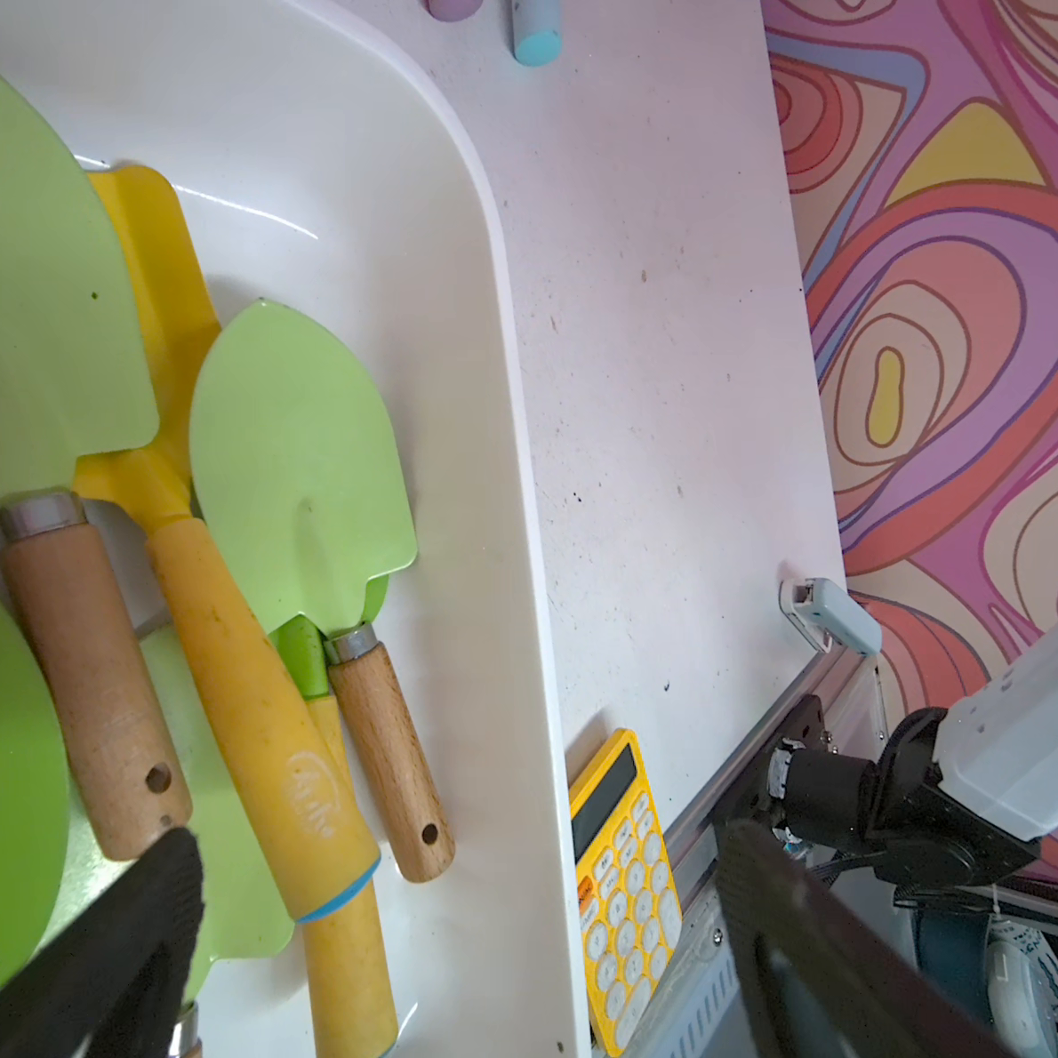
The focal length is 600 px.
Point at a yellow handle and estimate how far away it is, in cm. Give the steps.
Pixel: (300, 805)
Endpoints: (177, 520), (341, 897)
Span in the image = sqrt((341 - 177)**2 + (897 - 520)**2) = 411 px
True span ~ 9.9 cm
Depth = focal length * true span / span in the image = 600 * 9.9 / 411 = 14.5 cm
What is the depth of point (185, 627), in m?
0.155
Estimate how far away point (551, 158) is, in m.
0.326
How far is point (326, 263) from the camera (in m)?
0.219
